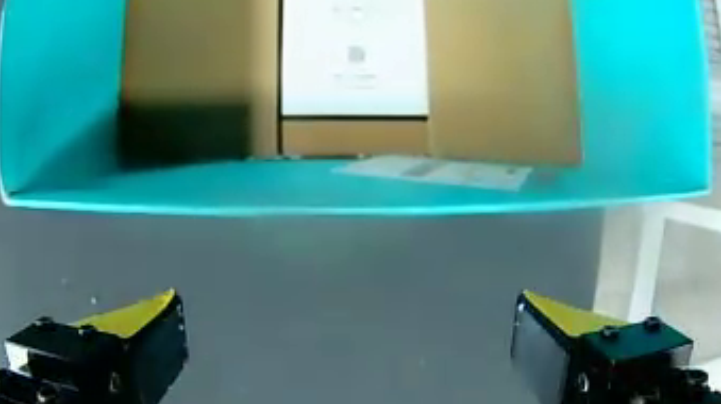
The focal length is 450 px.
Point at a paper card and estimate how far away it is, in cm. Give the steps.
Pixel: (354, 24)
Endpoints: (281, 20), (424, 20)
Size in the image = 424 - 281 = 143 px
Physical size ~ 11.4 cm
Distance from the camera = focal length * physical size / size in the image = 450 * 11.4 / 143 = 35.9 cm
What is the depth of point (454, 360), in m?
0.355
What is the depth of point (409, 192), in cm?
22.3
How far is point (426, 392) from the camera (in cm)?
35.5
